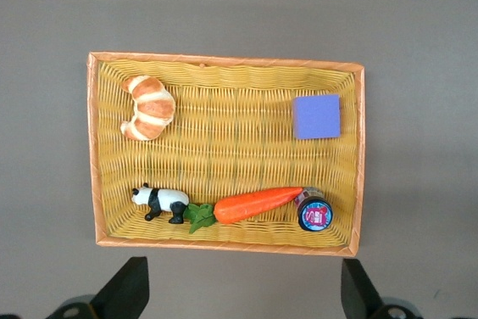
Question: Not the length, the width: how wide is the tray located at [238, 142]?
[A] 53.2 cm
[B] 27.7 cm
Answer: B

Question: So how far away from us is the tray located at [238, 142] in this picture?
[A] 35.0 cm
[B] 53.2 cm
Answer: B

